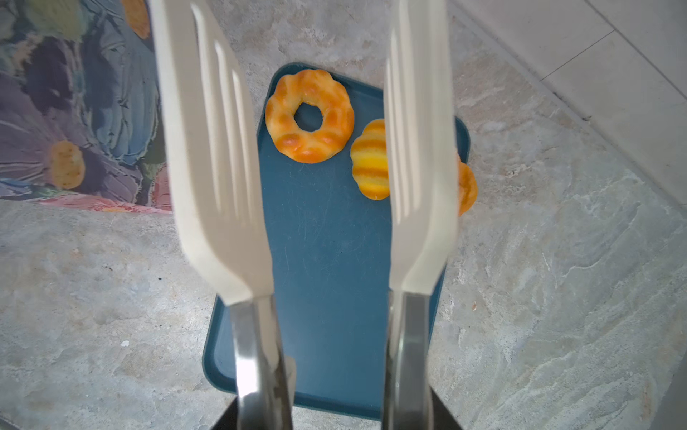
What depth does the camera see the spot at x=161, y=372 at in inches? Around 11.3 in
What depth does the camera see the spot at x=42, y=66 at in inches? Around 4.8 in
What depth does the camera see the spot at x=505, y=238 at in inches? Around 13.4 in
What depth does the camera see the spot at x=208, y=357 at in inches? Around 11.2 in
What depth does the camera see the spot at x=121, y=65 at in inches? Around 6.4 in
